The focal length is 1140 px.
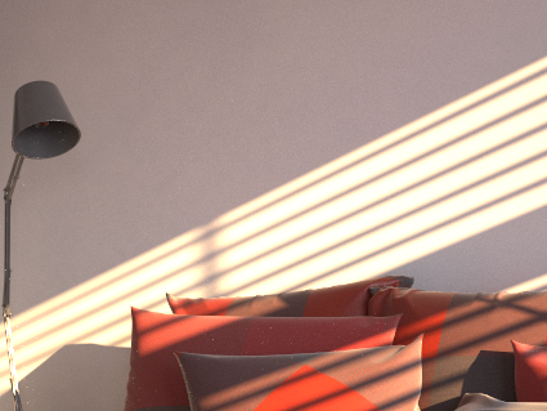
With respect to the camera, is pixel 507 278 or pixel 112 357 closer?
pixel 507 278

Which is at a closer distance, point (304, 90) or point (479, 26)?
point (479, 26)

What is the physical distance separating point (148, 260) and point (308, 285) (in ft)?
1.91

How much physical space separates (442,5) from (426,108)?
0.91ft

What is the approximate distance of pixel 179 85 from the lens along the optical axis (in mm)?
3653

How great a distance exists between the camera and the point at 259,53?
3.52 meters

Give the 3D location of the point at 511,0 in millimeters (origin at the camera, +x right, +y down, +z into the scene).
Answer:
(619, -530, 3161)

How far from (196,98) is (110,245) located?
582 millimetres

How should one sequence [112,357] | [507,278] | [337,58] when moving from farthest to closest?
[112,357] → [337,58] → [507,278]

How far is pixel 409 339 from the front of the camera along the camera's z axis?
9.65ft

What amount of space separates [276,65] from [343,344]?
973 mm

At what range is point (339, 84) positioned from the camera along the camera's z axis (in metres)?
3.40

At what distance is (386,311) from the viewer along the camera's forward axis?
10.1 feet

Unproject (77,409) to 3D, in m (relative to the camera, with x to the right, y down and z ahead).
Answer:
(-0.68, 0.71, 3.89)

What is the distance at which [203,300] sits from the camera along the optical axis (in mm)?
3380

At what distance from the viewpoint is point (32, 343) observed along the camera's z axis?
3.97m

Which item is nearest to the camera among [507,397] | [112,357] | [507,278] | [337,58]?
[507,397]

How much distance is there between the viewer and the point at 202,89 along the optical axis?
11.9ft

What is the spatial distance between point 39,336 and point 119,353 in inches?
13.7

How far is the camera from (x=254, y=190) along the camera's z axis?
3538 millimetres

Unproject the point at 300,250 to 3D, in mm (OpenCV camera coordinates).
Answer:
(80, 137, 3469)

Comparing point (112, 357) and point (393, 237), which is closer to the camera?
point (393, 237)

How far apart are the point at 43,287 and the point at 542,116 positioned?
1.79 metres
